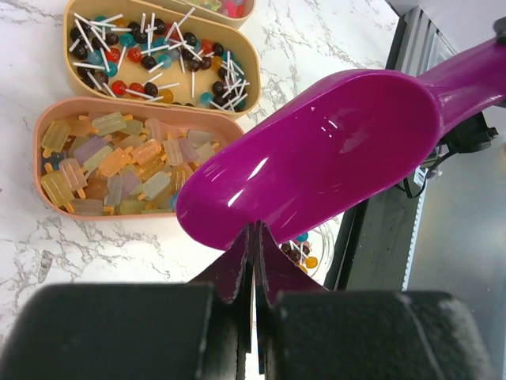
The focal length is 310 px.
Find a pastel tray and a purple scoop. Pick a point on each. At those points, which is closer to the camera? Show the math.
Pastel tray: pixel (225, 130), depth ≈ 33.8 cm
Purple scoop: pixel (319, 157), depth ≈ 15.5 cm
Compare the depths: 15.5 < 33.8
Answer: purple scoop
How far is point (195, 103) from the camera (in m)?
0.343
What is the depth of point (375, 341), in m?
0.030
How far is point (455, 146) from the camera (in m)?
0.452
